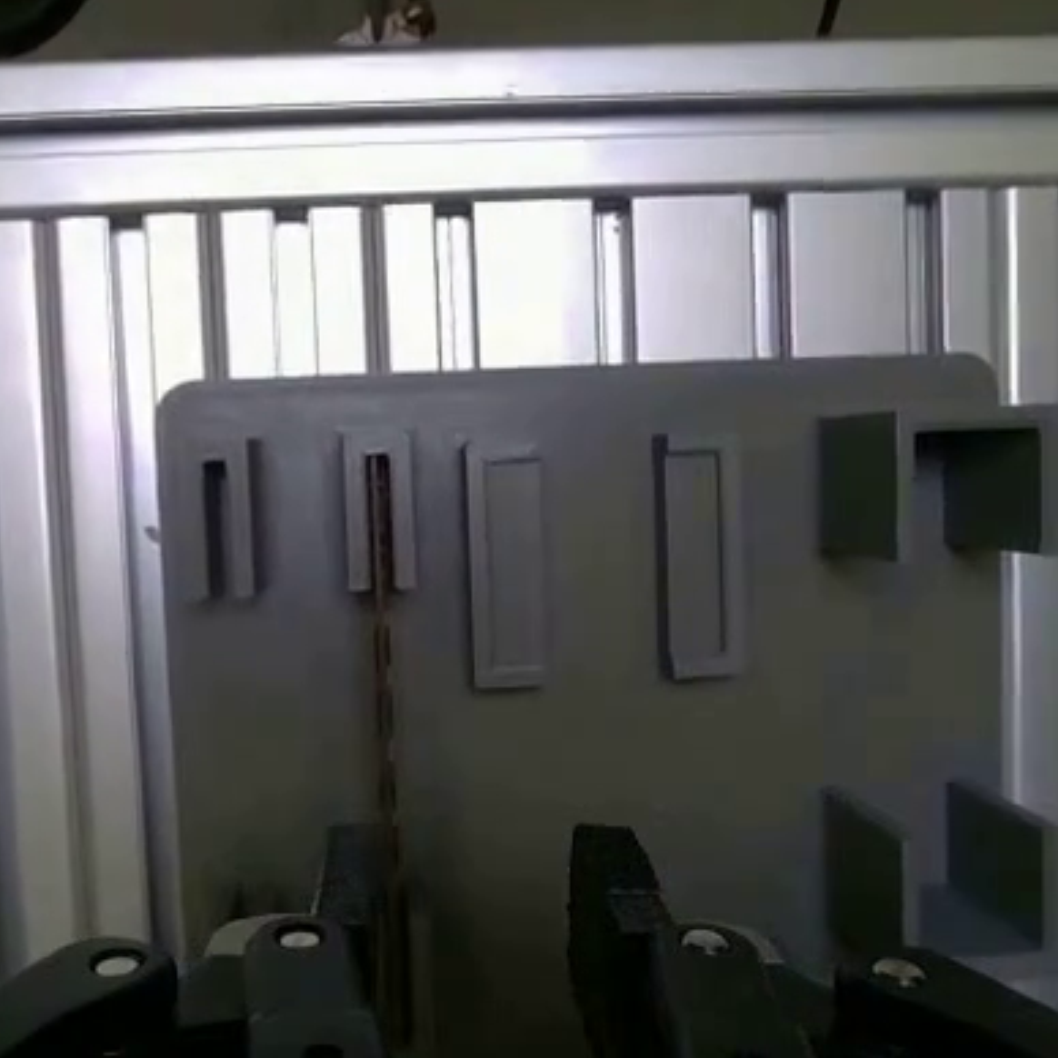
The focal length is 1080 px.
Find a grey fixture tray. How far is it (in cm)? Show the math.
Position in the image: (699, 590)
Edges: (177, 770), (1000, 739)
Apparent size = √((1000 − 177)² + (770 − 739)²) = 824 px
True size ≈ 20.6 cm
Depth = focal length × true size / apparent size = 1080 × 20.6 / 824 = 27.0 cm
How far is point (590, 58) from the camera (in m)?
0.263
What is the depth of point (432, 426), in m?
0.256
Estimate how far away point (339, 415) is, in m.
0.255
